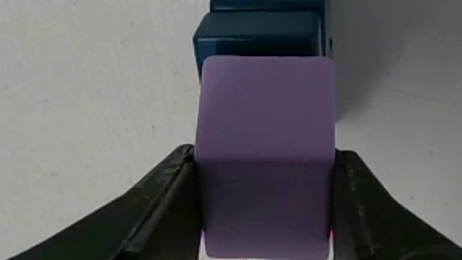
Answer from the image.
How far should the jaws open to grab the lilac block at pixel (265, 110), in m?
0.030
Check the length of the lilac block at pixel (265, 110). (Unit: m)
0.049
